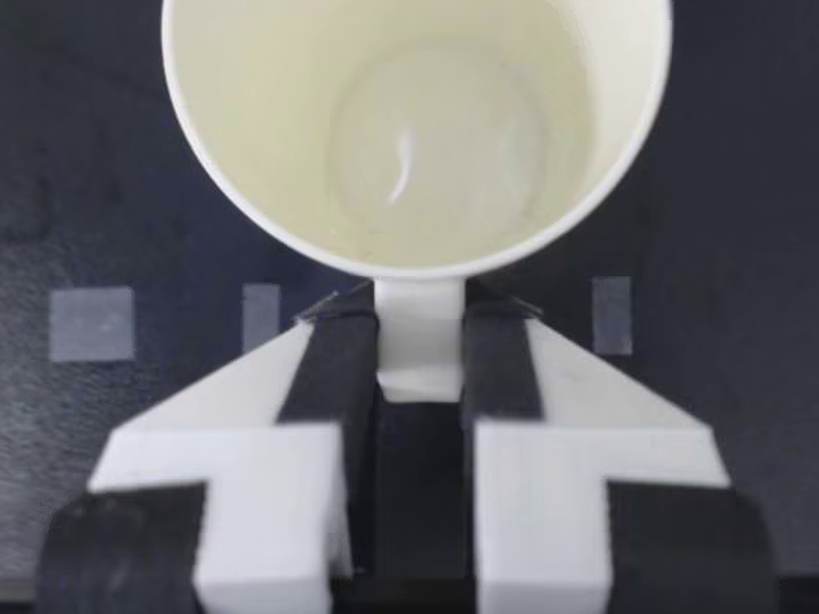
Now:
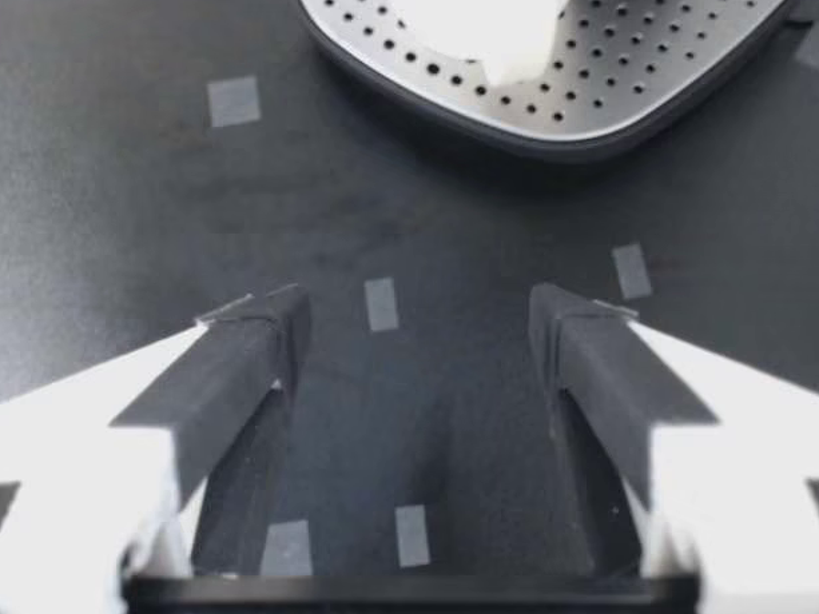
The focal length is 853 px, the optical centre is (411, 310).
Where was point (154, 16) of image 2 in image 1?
out of view
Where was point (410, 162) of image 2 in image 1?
out of view
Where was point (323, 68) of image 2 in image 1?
out of view
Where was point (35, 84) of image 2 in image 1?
out of view
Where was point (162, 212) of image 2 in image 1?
out of view
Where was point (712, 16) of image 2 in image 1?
out of view
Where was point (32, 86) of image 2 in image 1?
out of view
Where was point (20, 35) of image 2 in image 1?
out of view
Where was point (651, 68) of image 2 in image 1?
out of view
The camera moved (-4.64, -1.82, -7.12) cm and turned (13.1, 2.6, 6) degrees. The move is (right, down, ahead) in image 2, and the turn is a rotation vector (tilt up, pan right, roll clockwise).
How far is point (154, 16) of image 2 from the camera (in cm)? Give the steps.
In image 1: out of view, so can't triangulate
Depth by eye ~ 33.9 cm
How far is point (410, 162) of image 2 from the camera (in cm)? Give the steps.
In image 1: out of view, so can't triangulate
Depth by eye ~ 31.9 cm
